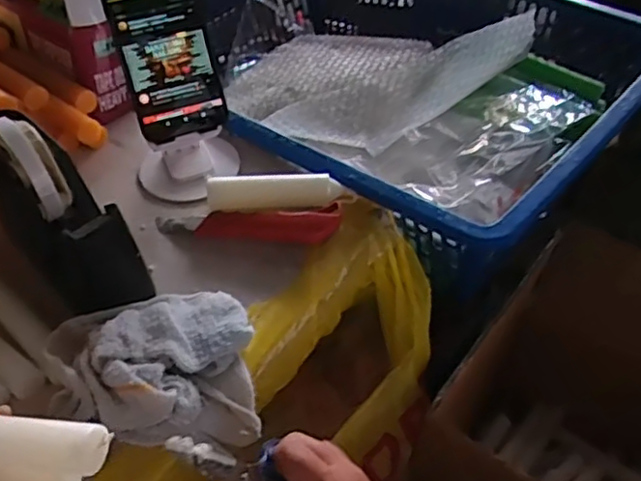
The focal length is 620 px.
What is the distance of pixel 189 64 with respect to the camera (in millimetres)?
518

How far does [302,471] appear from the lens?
0.38 m

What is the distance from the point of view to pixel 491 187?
65.3 cm

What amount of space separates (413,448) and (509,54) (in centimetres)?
46.6

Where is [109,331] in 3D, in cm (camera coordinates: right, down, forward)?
(-14.2, 6.1, 41.9)

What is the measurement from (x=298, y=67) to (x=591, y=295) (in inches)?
20.43

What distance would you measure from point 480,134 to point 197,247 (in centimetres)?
34.7

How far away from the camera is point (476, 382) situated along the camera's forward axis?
2.851ft

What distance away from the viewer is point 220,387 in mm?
436

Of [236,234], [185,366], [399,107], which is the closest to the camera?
[185,366]

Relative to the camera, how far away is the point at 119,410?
401 mm

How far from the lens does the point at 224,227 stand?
539mm

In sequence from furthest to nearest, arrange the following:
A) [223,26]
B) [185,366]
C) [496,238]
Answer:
[223,26] → [496,238] → [185,366]

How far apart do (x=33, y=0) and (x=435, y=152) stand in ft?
1.48

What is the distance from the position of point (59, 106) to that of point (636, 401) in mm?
839

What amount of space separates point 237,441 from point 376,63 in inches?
19.76

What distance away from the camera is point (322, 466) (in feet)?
1.25

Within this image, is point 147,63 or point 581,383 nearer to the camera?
point 147,63

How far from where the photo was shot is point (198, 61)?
52.0 cm

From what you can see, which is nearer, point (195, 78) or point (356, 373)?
point (195, 78)

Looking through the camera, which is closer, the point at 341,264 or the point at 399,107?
the point at 341,264

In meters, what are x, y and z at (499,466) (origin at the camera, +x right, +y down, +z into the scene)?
(0.142, 0.179, 0.496)

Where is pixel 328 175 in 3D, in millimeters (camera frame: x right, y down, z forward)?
(7, -59, 555)
